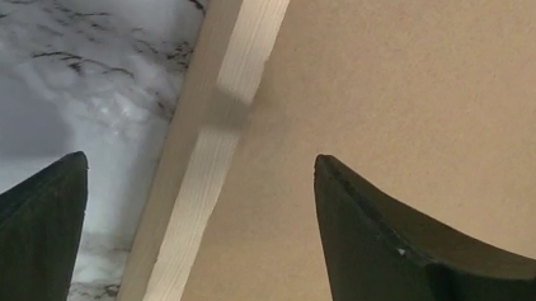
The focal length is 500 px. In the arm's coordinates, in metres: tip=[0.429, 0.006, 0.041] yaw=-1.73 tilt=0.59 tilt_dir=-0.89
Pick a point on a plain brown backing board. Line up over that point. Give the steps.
Plain brown backing board: pixel (448, 55)
Spot straight below the gripper: (188, 150)
Error right in the picture ≈ 0.115 m
Error up in the picture ≈ 0.012 m
Picture right, in the arm's axes = (cos(yaw), sin(yaw)) = (cos(-1.73), sin(-1.73)) = (-0.159, -0.987)
Picture up, in the arm's axes = (-sin(yaw), cos(yaw)) = (0.987, -0.159)
Move = error right × picture right + error up × picture up = 0.115 × (-0.159, -0.987) + 0.012 × (0.987, -0.159) = (-0.006, -0.115) m
Goal = tip + move = (0.429, 0.006) + (-0.006, -0.115) = (0.423, -0.109) m
Length of the move = √((-0.006)² + (-0.115)²) = 0.115 m
Lined up to begin with (within 0.02 m)? 0.115 ≥ 0.02, so no
